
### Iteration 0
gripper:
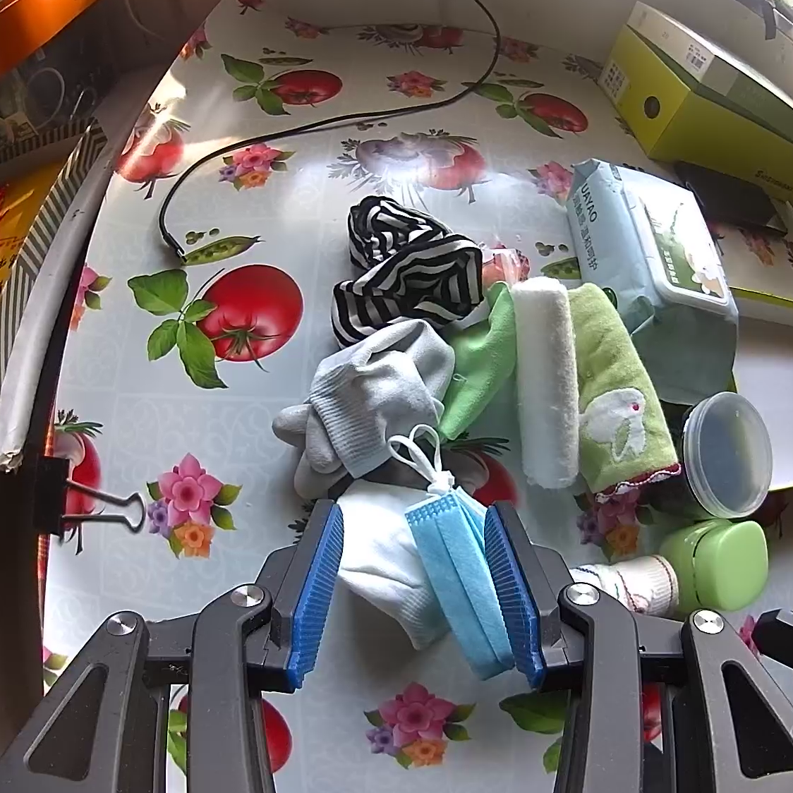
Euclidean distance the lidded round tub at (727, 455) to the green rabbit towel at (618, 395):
0.077 m.

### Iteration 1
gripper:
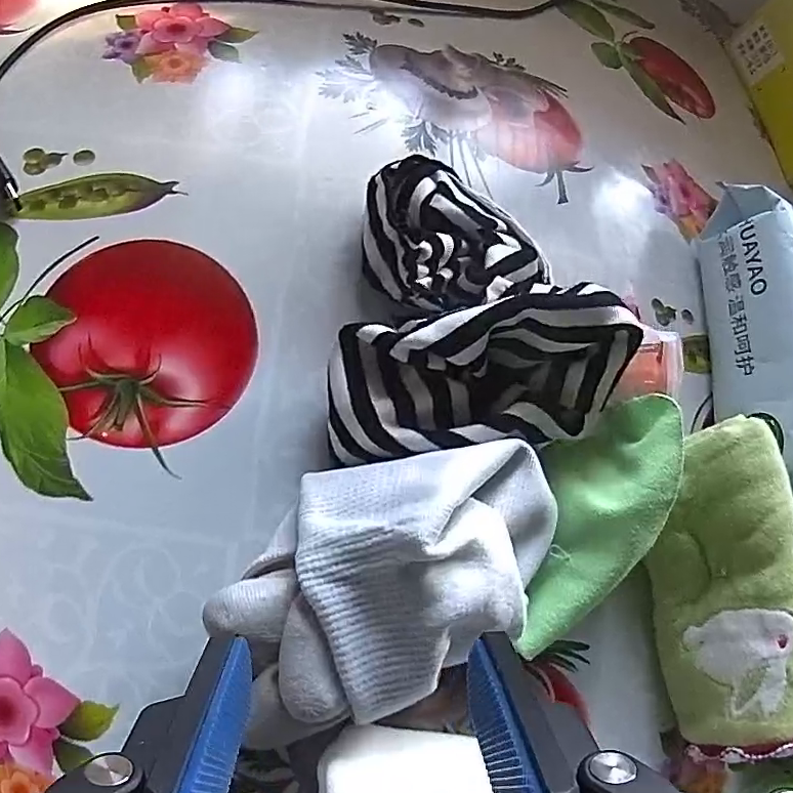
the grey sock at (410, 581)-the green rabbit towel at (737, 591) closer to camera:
The grey sock.
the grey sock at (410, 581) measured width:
0.081 m.
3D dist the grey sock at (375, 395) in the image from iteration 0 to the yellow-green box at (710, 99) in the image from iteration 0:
0.412 m.
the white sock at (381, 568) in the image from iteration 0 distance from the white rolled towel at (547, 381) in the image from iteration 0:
0.114 m.
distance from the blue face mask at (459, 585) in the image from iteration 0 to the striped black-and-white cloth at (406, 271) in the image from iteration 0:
0.159 m.
